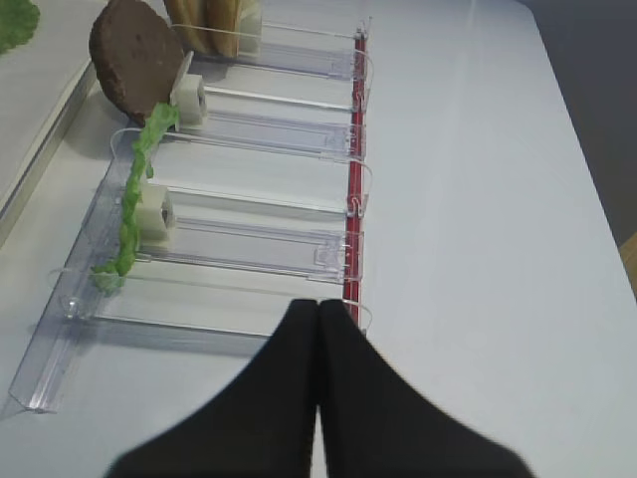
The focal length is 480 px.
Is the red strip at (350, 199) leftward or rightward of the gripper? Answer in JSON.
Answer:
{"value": "right"}
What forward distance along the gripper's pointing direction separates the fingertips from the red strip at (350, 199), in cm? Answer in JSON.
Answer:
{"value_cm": 24.9}
